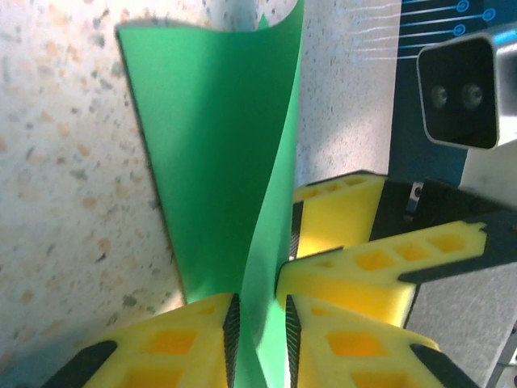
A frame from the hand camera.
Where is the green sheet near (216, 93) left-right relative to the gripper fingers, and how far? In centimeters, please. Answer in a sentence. The sideways correction needed to align the end effector with the green sheet near (216, 93) is 1.5cm to the left.
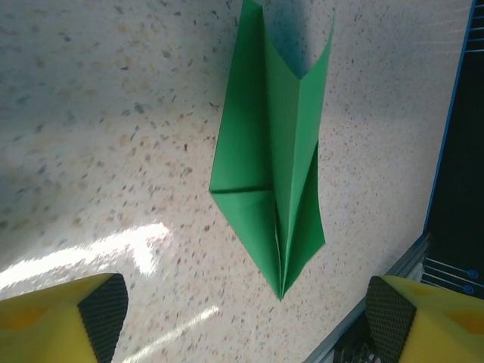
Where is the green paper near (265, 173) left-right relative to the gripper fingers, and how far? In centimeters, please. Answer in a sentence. The sideways correction needed to align the end effector with the green paper near (265, 173) is 1.1cm to the right.
